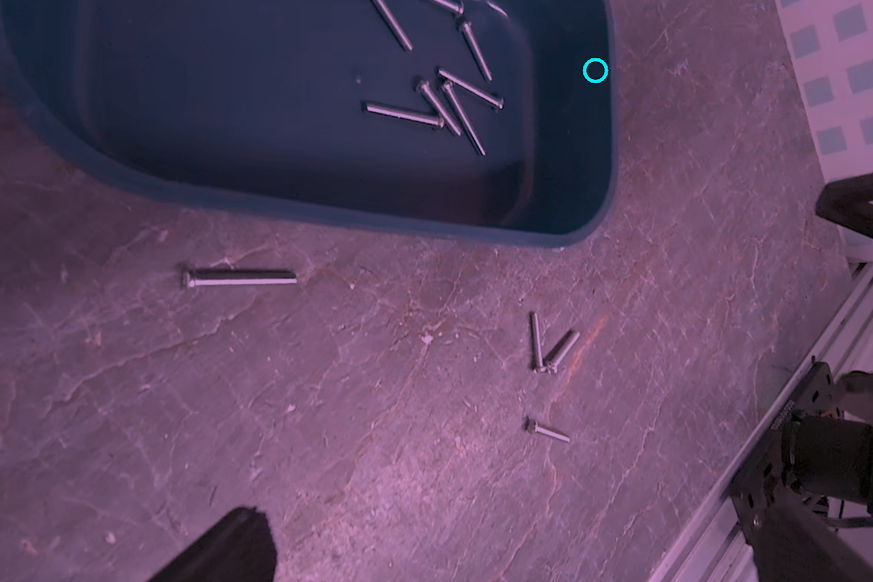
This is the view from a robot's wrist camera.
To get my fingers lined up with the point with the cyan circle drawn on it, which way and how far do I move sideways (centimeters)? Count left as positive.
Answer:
-5.0
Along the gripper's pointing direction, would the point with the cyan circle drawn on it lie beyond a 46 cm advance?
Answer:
Nope
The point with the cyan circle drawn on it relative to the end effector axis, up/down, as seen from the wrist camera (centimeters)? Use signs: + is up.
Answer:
+4.4
